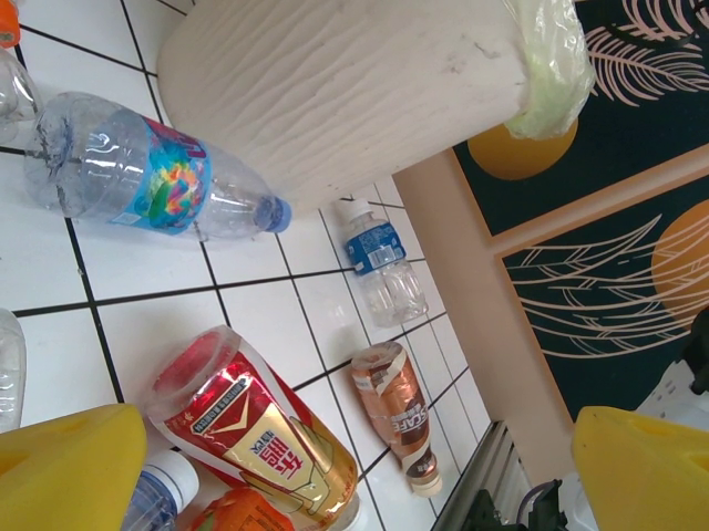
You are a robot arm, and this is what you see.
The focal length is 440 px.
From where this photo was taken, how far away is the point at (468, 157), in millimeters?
798 mm
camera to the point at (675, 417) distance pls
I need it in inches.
14.3 in
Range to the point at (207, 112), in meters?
0.355 m
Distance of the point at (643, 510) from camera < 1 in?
No
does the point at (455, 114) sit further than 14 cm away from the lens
Yes
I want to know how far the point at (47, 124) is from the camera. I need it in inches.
9.3 in
